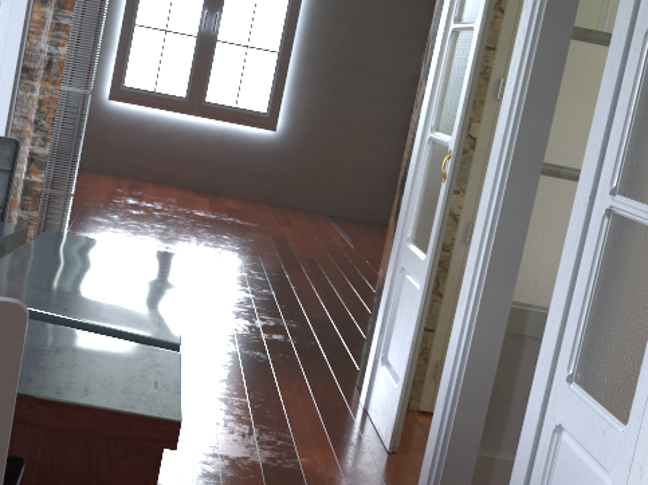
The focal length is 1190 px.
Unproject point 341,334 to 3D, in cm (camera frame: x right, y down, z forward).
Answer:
(9, 48, 628)

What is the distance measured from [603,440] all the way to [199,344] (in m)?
3.04

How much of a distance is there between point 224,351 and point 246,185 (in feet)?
19.1

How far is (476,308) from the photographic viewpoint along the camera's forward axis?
375cm

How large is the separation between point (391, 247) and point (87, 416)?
306cm

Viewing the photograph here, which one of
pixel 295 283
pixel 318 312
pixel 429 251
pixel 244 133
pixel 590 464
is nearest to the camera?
pixel 590 464

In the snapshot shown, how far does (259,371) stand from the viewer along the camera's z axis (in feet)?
17.0

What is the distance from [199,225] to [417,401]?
4124 mm

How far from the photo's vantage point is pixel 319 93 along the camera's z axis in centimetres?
1108

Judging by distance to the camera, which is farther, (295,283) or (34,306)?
(295,283)

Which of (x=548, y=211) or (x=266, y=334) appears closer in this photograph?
(x=548, y=211)

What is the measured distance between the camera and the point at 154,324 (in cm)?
286

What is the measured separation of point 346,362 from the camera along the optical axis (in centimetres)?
570

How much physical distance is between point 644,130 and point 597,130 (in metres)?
0.21

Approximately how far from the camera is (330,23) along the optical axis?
10985 mm

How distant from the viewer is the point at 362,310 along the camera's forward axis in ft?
23.1

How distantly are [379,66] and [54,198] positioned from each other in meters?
7.02

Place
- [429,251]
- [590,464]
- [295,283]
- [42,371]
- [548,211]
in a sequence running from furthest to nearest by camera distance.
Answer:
[295,283], [429,251], [548,211], [590,464], [42,371]

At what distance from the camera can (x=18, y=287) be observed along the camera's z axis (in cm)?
293

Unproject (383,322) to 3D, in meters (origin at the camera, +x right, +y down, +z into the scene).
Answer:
(0.24, 0.32, 4.92)

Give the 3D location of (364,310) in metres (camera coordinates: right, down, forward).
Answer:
(0.23, 0.39, 7.05)

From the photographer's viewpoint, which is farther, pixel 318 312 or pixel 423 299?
pixel 318 312

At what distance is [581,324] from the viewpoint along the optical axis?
9.40 feet
